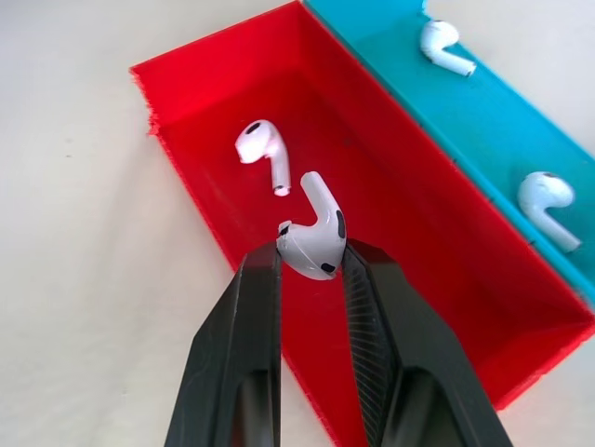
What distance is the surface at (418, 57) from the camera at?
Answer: The camera is 12.0 in from the surface at (418, 57).
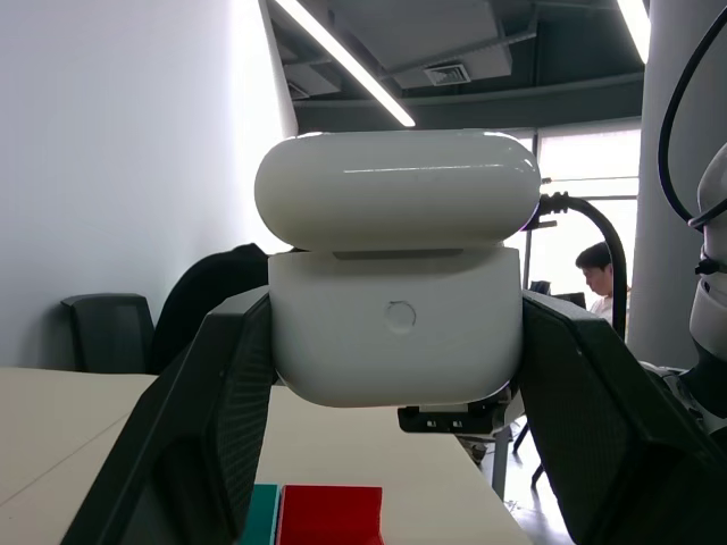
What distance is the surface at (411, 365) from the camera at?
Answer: The camera is 3.4 in from the surface at (411, 365).
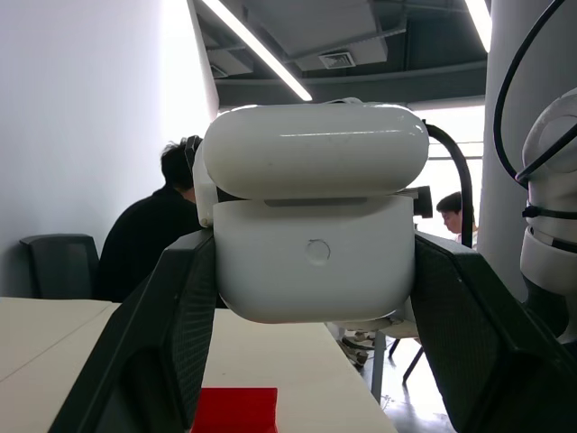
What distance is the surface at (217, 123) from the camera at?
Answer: The camera is 3.0 in from the surface at (217, 123).
